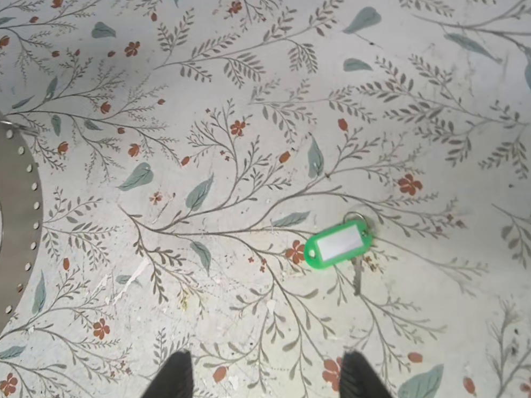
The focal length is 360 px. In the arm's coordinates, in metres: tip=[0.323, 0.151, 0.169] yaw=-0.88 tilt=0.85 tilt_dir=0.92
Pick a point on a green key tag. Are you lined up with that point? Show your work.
Green key tag: pixel (339, 243)
Where the gripper would land, going straight down: (322, 333)
Error right in the image ≈ 0.014 m
Error up in the image ≈ 0.055 m
Image right, in the arm's axes = (cos(yaw), sin(yaw)) = (cos(-0.88), sin(-0.88)) = (0.637, -0.771)
Image up, in the arm's axes = (-sin(yaw), cos(yaw)) = (0.771, 0.637)
Move = error right × image right + error up × image up = 0.014 × (0.637, -0.771) + 0.055 × (0.771, 0.637) = (0.051, 0.024) m
Goal = tip + move = (0.323, 0.151) + (0.051, 0.024) = (0.374, 0.175) m
Length of the move = √(0.051² + 0.024²) = 0.056 m
Lined up (within 0.02 m)? 0.056 ≥ 0.02, so no
